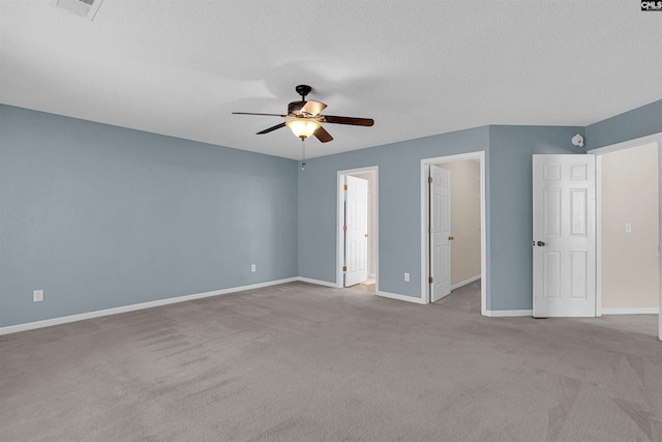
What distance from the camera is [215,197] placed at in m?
5.48

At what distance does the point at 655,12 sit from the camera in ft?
6.41

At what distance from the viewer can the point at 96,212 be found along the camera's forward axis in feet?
13.9

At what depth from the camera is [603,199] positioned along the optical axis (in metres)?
4.31

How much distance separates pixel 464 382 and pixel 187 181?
453 cm

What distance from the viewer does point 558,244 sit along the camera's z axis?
418cm

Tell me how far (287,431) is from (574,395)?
1994mm

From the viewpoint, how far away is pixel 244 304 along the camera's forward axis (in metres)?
4.84

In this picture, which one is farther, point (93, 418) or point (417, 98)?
point (417, 98)

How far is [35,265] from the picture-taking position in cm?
379

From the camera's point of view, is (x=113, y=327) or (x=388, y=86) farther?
(x=113, y=327)

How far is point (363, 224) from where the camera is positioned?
21.8ft

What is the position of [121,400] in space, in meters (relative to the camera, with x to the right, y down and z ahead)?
(-1.44, 1.23, 2.29)

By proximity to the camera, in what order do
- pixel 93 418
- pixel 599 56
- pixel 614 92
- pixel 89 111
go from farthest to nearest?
pixel 89 111 → pixel 614 92 → pixel 599 56 → pixel 93 418

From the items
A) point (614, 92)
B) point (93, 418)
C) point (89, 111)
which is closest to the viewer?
point (93, 418)

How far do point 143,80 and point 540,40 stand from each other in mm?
3148

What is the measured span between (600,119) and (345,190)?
371 cm

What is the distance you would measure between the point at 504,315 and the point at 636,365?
4.95 ft

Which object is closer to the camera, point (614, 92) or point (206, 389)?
point (206, 389)

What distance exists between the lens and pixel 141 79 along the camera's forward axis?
2.91 meters

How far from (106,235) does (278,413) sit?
3.53 m

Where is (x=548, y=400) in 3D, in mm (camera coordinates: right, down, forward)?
(1491, 1225, 2281)

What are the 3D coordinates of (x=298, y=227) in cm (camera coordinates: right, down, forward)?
(-66, 13, 673)
